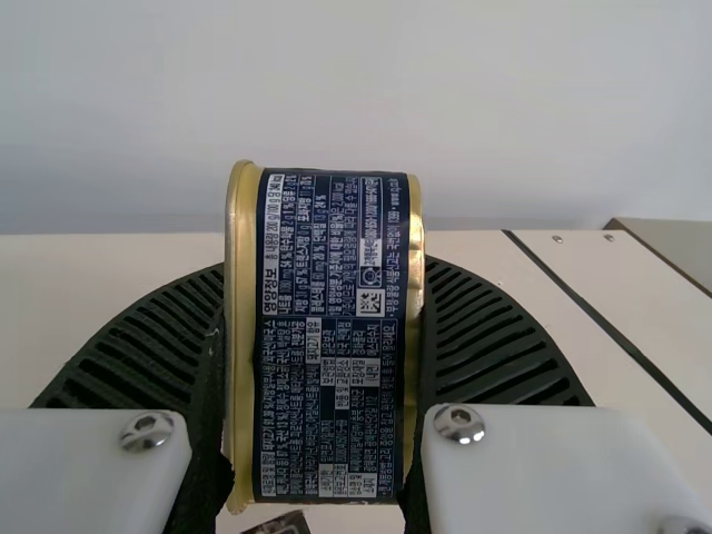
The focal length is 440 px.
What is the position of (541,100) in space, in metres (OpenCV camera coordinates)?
(0.187, -0.162, 0.436)

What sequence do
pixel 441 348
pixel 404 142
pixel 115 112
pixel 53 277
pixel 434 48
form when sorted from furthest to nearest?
pixel 404 142 > pixel 434 48 > pixel 115 112 > pixel 53 277 > pixel 441 348

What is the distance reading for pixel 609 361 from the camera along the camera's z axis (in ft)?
1.242

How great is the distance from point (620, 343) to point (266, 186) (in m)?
0.419

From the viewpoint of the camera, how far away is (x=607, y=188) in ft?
2.037

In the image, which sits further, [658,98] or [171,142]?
[658,98]

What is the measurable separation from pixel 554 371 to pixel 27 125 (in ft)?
1.051

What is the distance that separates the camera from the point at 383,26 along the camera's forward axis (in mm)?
318

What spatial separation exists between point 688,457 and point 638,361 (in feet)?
0.302

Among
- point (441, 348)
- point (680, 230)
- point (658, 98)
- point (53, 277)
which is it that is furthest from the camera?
point (680, 230)

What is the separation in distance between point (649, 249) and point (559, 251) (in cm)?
23.0

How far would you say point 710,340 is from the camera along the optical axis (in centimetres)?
48.1

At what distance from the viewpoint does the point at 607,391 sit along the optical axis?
1.143ft

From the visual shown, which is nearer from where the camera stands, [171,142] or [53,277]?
[53,277]

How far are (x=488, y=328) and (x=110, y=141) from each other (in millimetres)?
292

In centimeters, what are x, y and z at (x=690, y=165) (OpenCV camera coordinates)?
(52.5, -15.0, 67.4)

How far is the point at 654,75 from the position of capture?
1.586ft

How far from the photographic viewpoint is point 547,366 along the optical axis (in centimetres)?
8.8

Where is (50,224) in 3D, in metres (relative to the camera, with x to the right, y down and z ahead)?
(-0.219, -0.026, 0.308)

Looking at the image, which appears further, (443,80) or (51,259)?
(443,80)

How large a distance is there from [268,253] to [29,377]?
0.553 feet

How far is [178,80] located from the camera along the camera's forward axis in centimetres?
28.2

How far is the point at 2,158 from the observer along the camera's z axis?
27.1 cm
